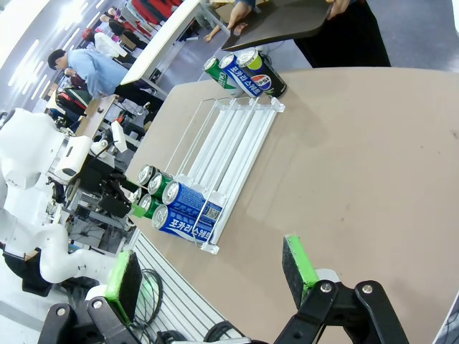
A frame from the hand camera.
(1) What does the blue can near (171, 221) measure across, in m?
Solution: Approximately 0.049 m.
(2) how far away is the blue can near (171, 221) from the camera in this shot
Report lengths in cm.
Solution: Approximately 49.4 cm.
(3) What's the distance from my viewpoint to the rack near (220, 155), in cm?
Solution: Approximately 67.7 cm.
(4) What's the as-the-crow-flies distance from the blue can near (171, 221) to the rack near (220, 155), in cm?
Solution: Approximately 24.9 cm.
